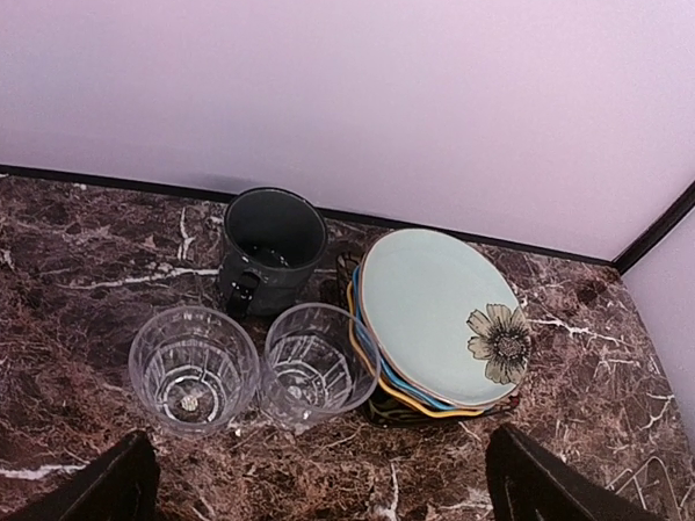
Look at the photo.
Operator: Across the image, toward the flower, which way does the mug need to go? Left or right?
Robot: Right.
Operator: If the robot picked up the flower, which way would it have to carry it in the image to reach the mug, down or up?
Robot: Up.
